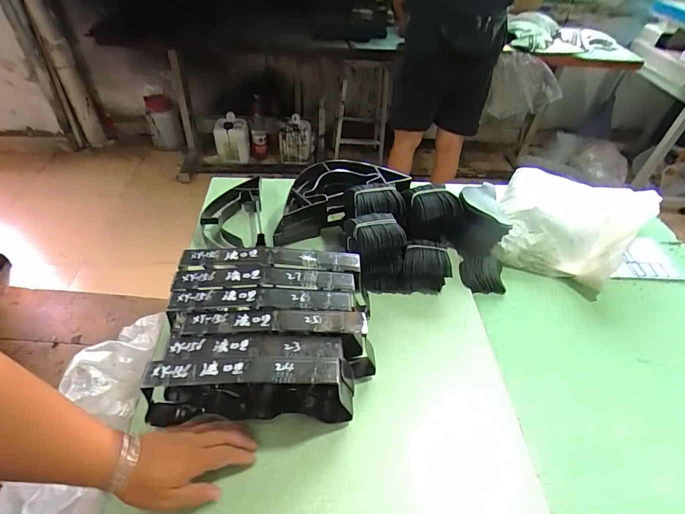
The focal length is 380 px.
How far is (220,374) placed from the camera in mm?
418

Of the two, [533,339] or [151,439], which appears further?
[533,339]

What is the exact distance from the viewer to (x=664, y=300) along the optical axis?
704 mm

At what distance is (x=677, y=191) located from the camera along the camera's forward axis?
81.34 inches

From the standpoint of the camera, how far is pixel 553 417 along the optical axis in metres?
0.545

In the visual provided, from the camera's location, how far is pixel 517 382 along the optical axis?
575mm

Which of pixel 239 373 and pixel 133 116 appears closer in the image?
pixel 239 373

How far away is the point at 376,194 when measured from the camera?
0.679m

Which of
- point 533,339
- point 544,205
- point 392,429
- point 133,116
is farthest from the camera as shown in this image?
point 133,116

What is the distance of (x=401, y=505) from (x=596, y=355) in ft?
1.304

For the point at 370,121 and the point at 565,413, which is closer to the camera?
the point at 565,413

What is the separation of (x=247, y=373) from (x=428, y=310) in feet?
1.138

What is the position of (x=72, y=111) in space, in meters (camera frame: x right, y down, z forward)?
(-1.257, -0.677, 1.770)

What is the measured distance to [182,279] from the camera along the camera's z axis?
497 millimetres

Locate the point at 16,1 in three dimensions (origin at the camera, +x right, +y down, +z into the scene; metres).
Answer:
(-1.210, -0.947, 1.409)

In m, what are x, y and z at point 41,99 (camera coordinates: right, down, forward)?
(-1.321, -0.689, 1.665)

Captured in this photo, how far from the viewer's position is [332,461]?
480mm

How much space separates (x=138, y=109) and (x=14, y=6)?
1.672 ft

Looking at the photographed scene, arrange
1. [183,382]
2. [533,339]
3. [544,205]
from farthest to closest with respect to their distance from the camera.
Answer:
[544,205]
[533,339]
[183,382]

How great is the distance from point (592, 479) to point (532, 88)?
1.779m

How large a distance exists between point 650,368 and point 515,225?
12.62 inches

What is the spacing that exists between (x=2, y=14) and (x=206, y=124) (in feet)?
2.592

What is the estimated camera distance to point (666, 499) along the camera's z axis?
0.475 metres
